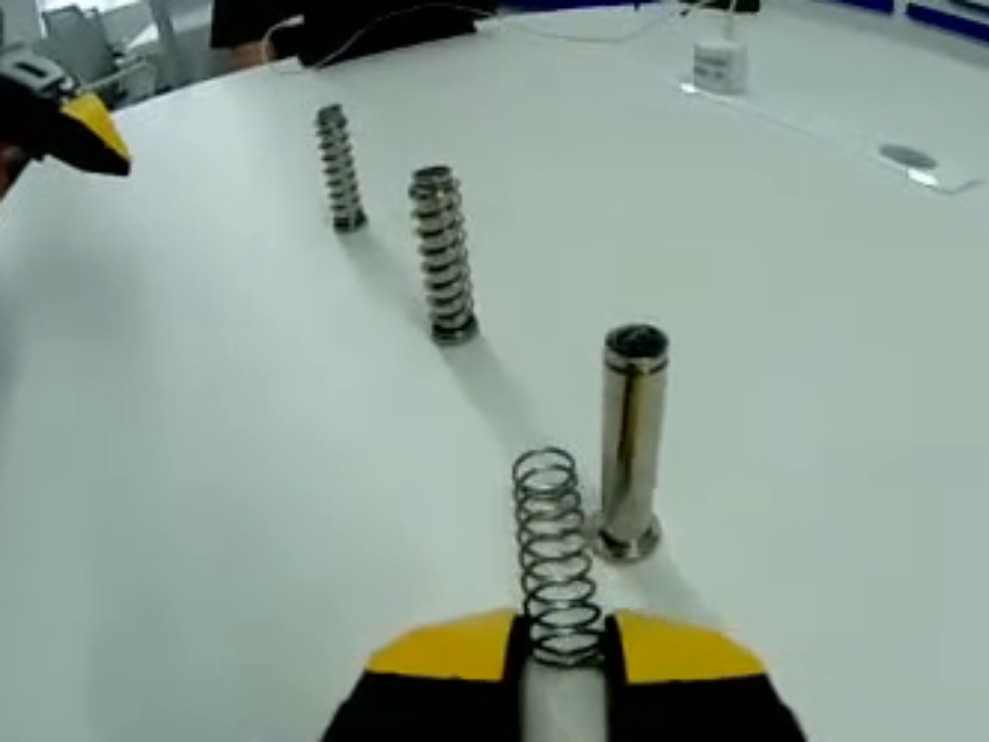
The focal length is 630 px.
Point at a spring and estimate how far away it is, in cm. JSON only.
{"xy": [552, 555], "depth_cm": 13.4}
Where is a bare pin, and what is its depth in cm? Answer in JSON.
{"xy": [633, 442], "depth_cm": 11.6}
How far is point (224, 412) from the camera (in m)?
0.17
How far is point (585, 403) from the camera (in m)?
0.18
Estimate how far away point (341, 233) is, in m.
0.27
